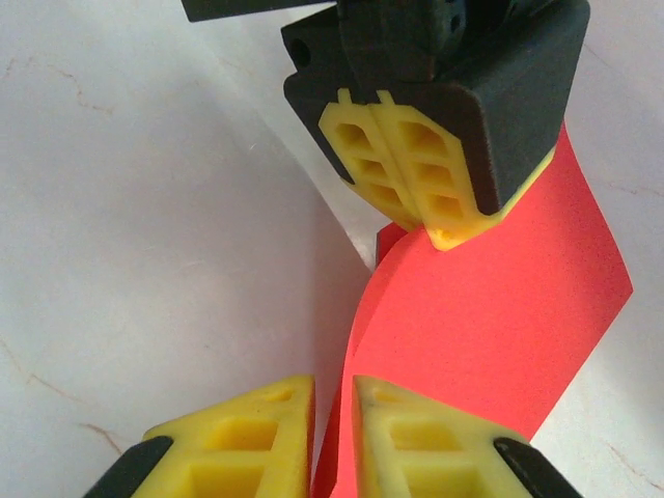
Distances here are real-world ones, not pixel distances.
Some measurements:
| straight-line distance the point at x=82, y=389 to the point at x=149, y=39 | 135 mm |
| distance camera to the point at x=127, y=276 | 129 mm |
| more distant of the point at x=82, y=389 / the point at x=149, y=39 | The point at x=149, y=39 |
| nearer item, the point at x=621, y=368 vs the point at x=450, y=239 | The point at x=450, y=239 |
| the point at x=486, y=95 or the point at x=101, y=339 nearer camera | The point at x=486, y=95 |
